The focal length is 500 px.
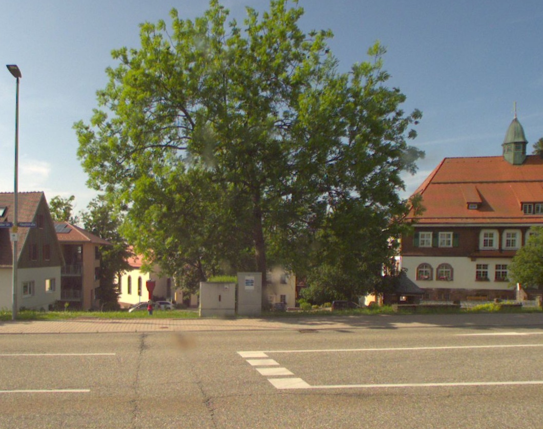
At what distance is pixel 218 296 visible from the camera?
622 inches

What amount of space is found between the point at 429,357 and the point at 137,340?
5996 millimetres

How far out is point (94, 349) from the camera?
948 centimetres

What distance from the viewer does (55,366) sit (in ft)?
25.1

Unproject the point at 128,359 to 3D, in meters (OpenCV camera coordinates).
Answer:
(-2.62, 2.58, 8.48)

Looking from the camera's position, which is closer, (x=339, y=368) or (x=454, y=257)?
(x=339, y=368)

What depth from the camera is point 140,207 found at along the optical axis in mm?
16484

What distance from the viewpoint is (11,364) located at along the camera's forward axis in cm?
784

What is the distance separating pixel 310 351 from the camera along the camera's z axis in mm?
9858

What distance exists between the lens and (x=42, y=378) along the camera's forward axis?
6.66 meters

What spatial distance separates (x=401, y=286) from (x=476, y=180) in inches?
766

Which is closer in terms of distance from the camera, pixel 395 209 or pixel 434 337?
pixel 434 337

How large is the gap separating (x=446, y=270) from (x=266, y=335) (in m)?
52.4

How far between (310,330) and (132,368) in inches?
261

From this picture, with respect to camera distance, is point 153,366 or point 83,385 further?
point 153,366

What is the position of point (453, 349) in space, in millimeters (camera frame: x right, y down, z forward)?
(3420, 2654, 10393)

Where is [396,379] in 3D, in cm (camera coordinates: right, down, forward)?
(175, 240, 755)

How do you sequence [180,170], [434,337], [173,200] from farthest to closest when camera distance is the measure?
[173,200], [180,170], [434,337]

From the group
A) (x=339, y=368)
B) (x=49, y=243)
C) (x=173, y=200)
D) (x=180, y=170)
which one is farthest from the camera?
(x=49, y=243)

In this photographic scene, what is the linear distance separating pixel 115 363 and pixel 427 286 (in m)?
56.4

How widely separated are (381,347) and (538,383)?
3.38 metres

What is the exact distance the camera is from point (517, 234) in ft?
200

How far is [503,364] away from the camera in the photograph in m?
8.97
